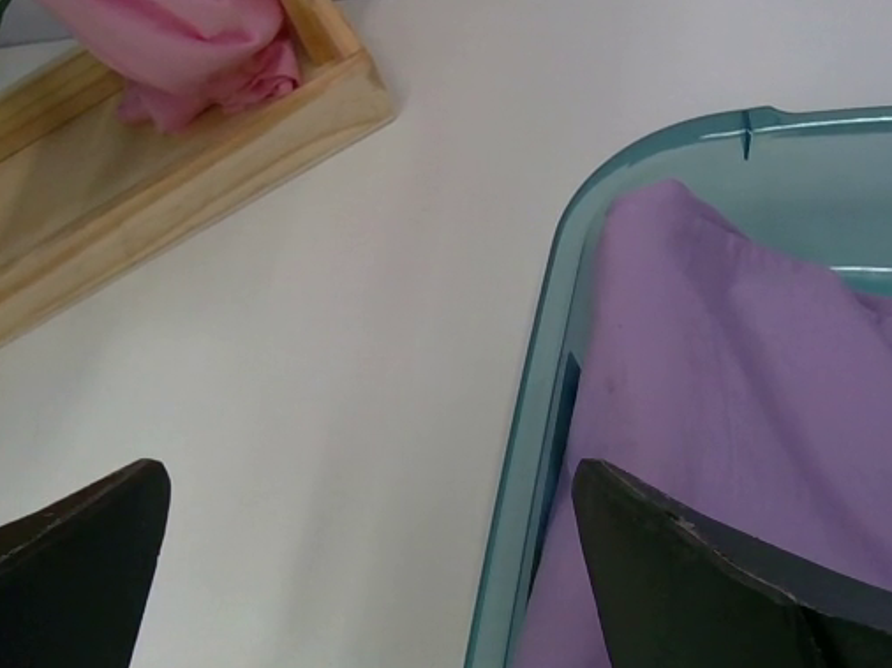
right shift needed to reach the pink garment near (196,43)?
No

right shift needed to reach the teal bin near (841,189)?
Yes

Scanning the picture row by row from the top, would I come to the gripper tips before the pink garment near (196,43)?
No.

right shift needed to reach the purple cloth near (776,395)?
Yes

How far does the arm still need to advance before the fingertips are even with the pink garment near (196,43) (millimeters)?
About 355 mm along the axis.

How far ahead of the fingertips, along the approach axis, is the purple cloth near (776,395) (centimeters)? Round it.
I'd say 7 cm.

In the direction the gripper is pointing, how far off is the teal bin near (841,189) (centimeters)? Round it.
17 cm or so.

